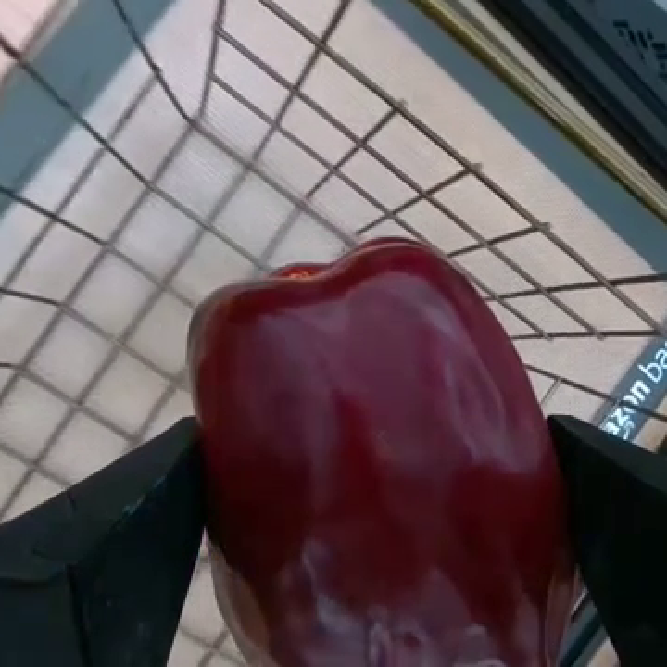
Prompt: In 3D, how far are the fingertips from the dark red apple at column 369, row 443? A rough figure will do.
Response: The distance from the fingertips to the dark red apple at column 369, row 443 is 3 centimetres.

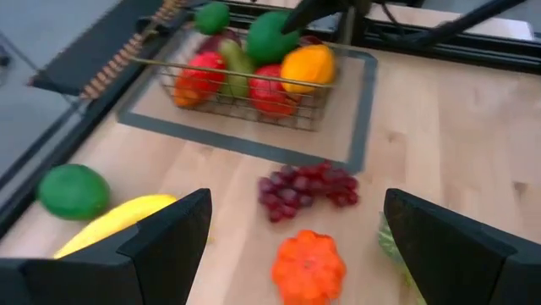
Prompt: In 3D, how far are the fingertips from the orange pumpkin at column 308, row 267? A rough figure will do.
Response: The distance from the fingertips to the orange pumpkin at column 308, row 267 is 18 centimetres.

